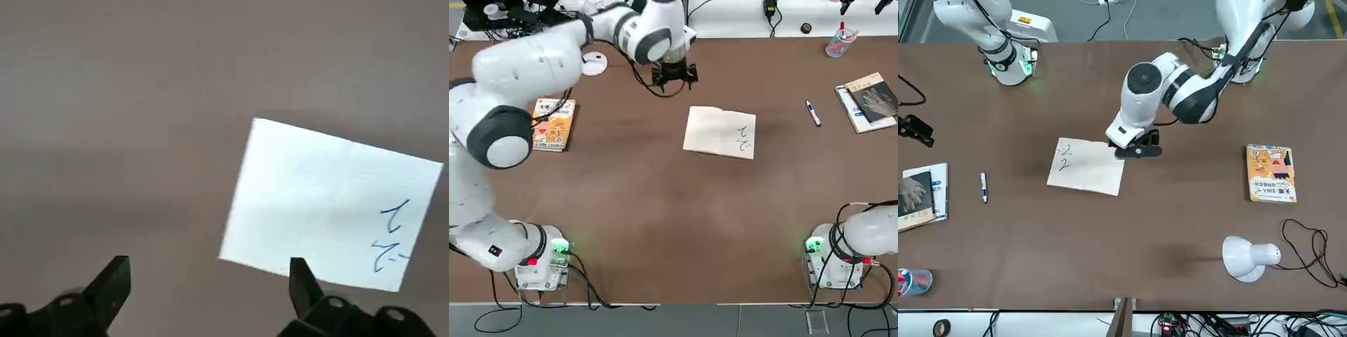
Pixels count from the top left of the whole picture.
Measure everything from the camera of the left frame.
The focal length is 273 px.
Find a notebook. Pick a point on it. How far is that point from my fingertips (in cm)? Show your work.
Where the fingertips would meet: at (211, 260), depth ≈ 15.6 cm
Notebook: at (330, 199), depth ≈ 38.4 cm
Forward = object depth − fingertip depth = 38.4 − 15.6 = 22.8 cm
Right of the fingertips ≈ 15.7 cm
Down from the fingertips ≈ -1.2 cm
Straight-line distance = √(forward² + right² + down²) = √(22.8² + 15.7² + (-1.2)²) = 27.7 cm
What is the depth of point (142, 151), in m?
0.369
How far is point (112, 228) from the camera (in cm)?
38.4
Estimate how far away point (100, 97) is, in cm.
35.4
